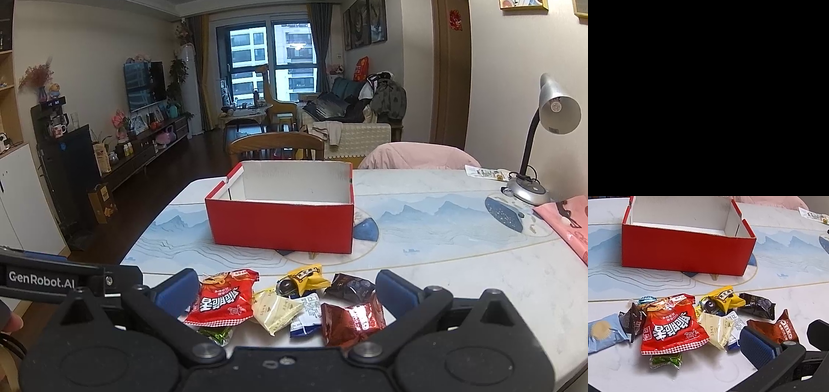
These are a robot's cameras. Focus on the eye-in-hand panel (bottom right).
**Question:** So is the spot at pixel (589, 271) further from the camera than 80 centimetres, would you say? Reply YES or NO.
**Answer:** NO

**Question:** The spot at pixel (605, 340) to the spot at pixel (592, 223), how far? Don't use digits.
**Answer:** forty centimetres

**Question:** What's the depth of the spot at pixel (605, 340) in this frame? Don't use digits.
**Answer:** thirty-four centimetres

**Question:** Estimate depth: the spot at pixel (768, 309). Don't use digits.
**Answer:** forty-six centimetres

